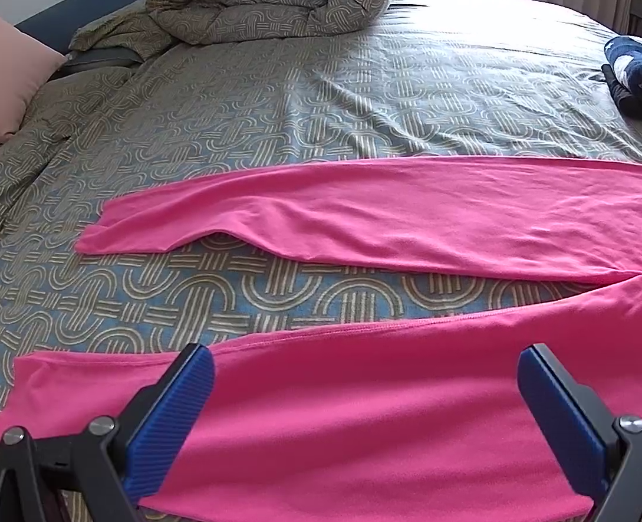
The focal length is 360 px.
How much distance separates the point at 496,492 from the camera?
15.0 cm

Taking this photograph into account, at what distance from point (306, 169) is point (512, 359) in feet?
0.87

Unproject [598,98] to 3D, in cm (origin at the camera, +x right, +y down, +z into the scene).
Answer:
(46.6, -28.1, 44.3)

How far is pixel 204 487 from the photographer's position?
0.574 feet

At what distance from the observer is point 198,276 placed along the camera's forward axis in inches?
11.59

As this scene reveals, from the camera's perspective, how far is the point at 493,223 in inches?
11.40

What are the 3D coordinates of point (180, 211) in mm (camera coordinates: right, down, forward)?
(-147, -50, 355)

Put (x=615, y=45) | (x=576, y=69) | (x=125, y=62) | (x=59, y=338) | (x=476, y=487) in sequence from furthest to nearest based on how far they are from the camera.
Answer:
(x=125, y=62), (x=576, y=69), (x=615, y=45), (x=59, y=338), (x=476, y=487)

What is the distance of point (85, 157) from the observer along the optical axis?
1.657ft

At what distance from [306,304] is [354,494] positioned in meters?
0.14

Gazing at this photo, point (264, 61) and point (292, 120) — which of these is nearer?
point (292, 120)

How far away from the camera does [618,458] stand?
0.05m

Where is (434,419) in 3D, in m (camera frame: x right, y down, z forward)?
(0.062, 0.090, 0.184)

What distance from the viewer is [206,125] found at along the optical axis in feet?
1.63

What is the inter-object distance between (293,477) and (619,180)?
17.23 inches

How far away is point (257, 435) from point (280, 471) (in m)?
0.03

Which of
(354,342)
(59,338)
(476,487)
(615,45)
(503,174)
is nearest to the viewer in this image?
(476,487)

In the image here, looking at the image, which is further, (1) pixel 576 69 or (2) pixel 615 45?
(1) pixel 576 69

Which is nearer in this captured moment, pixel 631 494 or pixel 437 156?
pixel 631 494

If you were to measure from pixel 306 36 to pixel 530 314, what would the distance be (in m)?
0.79

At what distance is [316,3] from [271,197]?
63.2 cm

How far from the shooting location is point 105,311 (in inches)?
11.12

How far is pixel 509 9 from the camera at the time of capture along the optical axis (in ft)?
2.90
